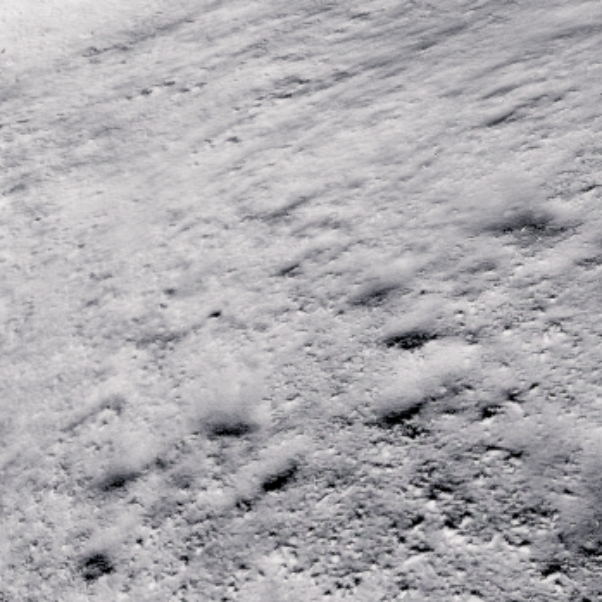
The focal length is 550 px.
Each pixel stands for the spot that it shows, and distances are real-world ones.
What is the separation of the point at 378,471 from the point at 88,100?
26.9 metres

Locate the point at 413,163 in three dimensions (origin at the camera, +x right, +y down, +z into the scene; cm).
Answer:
(193, -235, 933)

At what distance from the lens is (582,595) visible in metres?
3.26

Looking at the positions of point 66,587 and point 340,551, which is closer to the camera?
point 340,551

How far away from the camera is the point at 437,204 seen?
789cm

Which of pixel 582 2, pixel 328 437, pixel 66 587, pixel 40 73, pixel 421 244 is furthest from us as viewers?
pixel 40 73

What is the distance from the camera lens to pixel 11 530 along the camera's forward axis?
25.1 feet

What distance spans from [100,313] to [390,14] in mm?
13045

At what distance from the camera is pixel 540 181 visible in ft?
22.7

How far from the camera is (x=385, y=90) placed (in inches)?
493

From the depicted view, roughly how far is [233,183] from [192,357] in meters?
5.91

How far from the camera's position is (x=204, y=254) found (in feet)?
36.4

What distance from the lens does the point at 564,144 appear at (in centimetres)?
726

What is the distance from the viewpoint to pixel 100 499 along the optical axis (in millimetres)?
7014

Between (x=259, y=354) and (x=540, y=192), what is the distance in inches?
164

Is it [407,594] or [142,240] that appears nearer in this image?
[407,594]

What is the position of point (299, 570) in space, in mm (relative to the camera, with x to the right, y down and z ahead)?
(-4, 2206, 4519)

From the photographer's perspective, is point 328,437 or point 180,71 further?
point 180,71

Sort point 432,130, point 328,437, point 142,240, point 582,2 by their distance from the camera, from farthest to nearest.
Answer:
point 142,240, point 582,2, point 432,130, point 328,437

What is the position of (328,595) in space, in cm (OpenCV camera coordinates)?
(22, 225, 419)

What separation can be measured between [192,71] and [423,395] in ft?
71.4

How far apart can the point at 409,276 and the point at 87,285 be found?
9.11 m

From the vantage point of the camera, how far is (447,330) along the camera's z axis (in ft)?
19.0
